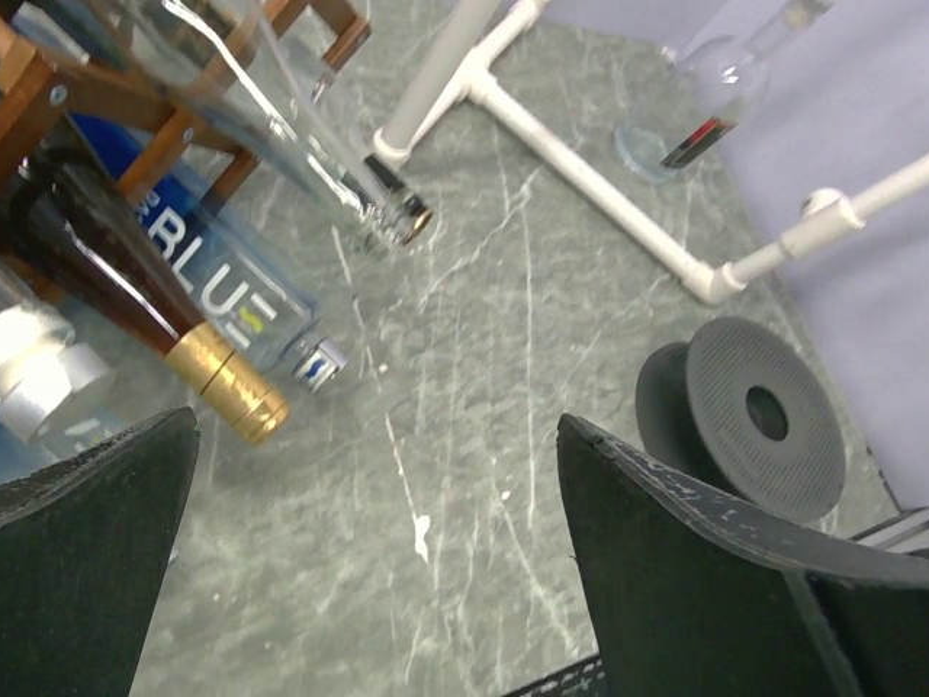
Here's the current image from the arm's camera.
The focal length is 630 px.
Input: Turn the image a quarter turn counterclockwise. Which of the wine bottle at x=61, y=218 or the silver cap at x=61, y=388 would then be further right?
Output: the silver cap
Input: Suppose the silver cap at x=61, y=388 were placed in the wine bottle at x=61, y=218's spot. Would it appear larger in the camera image than it does now?
Output: no
